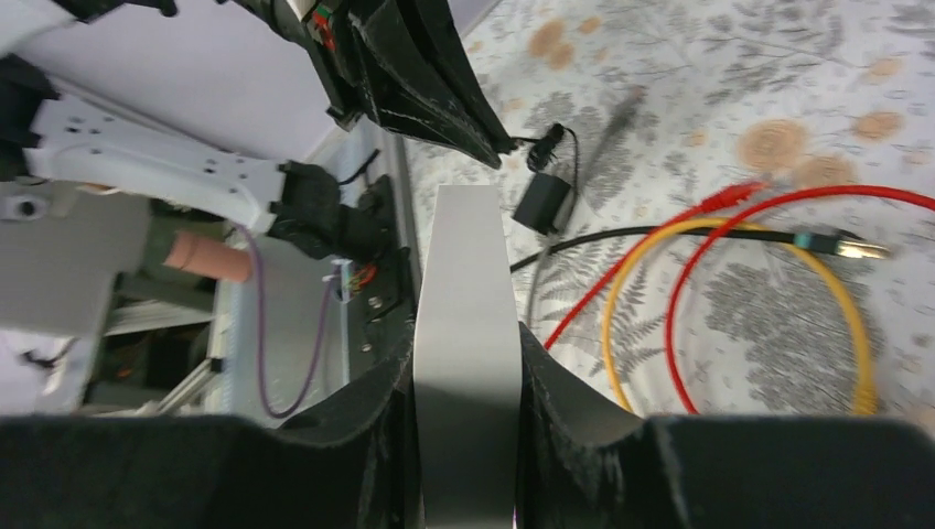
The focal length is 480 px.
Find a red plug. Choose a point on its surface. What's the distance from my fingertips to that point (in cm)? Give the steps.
Where the fingertips would meet: at (469, 328), depth ≈ 14.9 cm
Red plug: at (734, 193), depth ≈ 30.9 cm
Ahead = object depth − fingertip depth = 30.9 − 14.9 = 16.0 cm
Right of the fingertips ≈ 17.2 cm
Down from the fingertips ≈ -6.8 cm
Distance = √(ahead² + right² + down²) = √(16.0² + 17.2² + (-6.8)²) = 24.5 cm
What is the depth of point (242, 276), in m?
0.896
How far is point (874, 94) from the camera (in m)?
0.284
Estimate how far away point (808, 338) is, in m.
0.271
